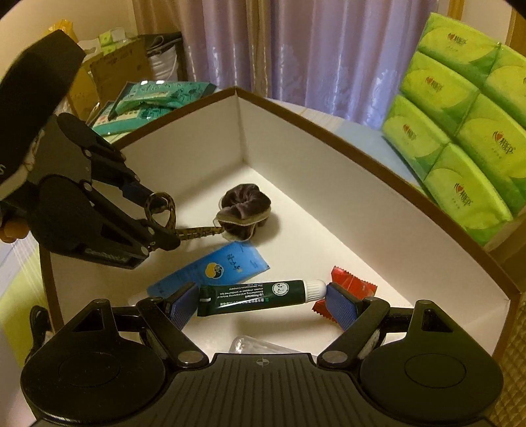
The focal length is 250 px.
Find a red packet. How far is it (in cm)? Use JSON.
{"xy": [360, 288], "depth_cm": 20.6}
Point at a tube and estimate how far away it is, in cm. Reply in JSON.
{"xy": [247, 297], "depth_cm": 12.9}
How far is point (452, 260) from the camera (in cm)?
14.1
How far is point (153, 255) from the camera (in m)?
0.251
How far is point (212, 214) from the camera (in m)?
0.284
